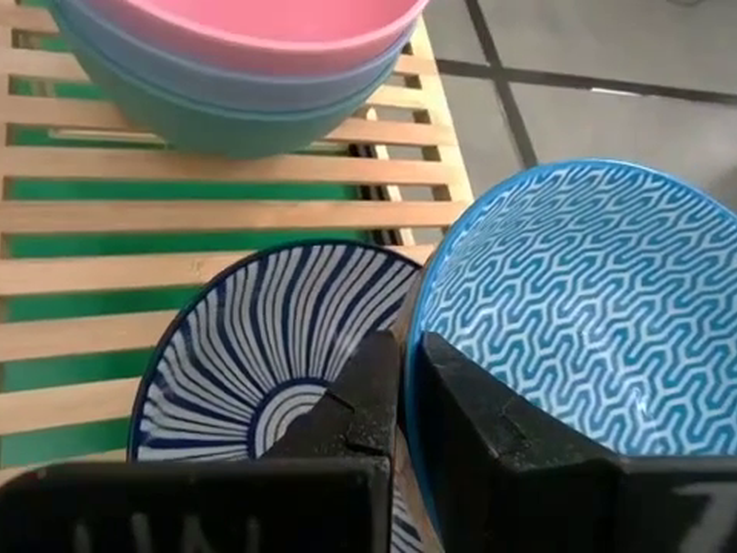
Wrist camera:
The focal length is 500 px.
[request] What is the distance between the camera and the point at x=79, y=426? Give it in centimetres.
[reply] 19.5 cm
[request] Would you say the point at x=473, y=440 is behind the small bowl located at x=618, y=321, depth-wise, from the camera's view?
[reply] nope
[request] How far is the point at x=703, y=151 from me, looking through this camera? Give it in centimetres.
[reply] 218.9 cm
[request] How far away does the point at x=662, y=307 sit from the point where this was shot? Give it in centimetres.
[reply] 15.1 cm
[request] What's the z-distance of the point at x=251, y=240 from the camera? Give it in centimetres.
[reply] 25.7 cm
